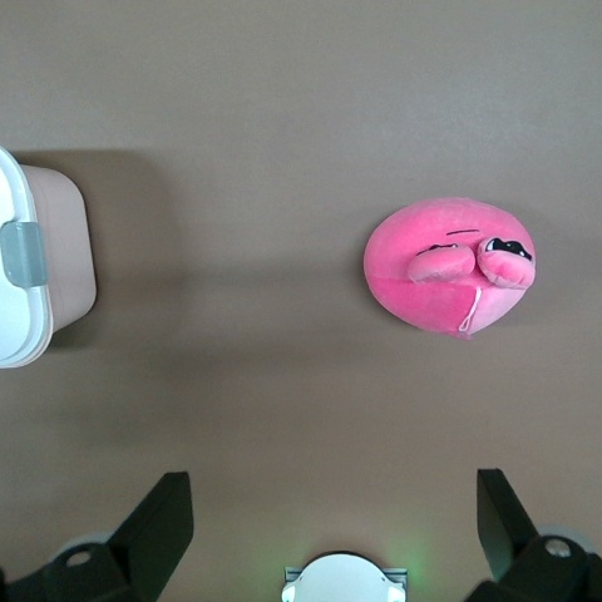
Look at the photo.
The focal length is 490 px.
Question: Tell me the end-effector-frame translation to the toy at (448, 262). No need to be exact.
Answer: right: 0.08 metres; up: 0.06 metres; forward: 0.27 metres

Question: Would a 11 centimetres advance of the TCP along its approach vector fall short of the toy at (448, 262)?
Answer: yes

